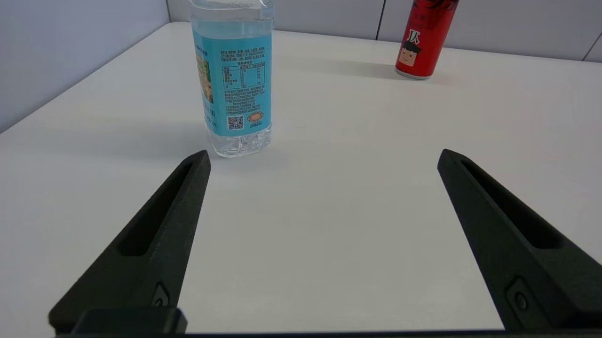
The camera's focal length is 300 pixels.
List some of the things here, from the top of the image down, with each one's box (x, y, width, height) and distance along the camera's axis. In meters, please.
- red can: [396, 0, 63, 79], 0.401 m
- clear plastic bottle: [189, 0, 85, 157], 0.216 m

